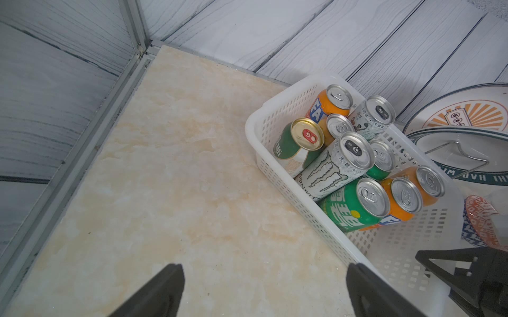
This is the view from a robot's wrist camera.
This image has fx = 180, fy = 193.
The gripper tips — how far from the basket located at 385,248? Report lengths in centimeters. A rough figure will do. Say it as you would aloud.

Thirty-three centimetres

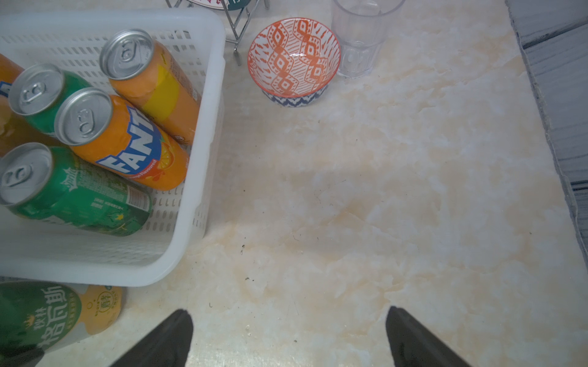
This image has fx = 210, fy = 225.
The gripper tips — how far from the red-patterned bowl located at 295,51? Report lengths in centimeters. A rough figure will do. Say it as you would aloud.

Thirty-one centimetres

